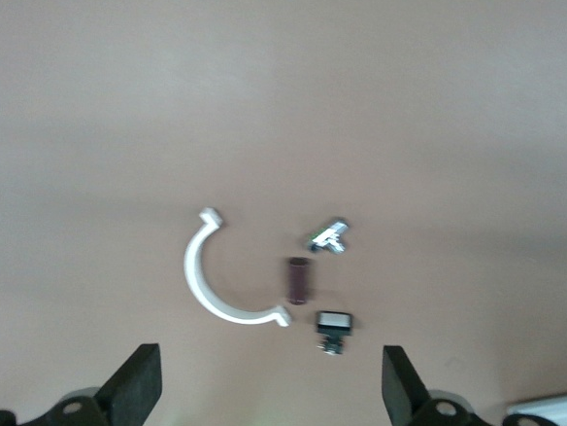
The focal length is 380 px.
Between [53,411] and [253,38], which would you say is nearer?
[53,411]

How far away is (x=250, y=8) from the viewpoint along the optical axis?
0.458m

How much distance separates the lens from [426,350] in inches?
21.08

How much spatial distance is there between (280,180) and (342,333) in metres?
0.227

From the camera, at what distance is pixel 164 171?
0.532 m

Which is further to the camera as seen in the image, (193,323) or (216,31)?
(193,323)

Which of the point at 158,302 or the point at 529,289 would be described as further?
the point at 158,302

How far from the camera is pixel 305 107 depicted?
47.7cm

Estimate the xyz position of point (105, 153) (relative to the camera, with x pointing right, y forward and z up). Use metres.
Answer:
(-0.252, 0.541, 0.084)

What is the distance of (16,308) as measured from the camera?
64.4 cm

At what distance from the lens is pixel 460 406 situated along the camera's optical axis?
0.102 metres

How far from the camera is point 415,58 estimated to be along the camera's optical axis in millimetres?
441

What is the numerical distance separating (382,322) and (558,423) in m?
0.274

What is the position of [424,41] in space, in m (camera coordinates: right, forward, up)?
(0.164, 0.435, 0.199)

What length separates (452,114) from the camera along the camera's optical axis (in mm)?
449

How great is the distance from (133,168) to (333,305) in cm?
34.6

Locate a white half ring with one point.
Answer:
(204, 296)

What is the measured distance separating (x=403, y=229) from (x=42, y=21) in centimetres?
54.7
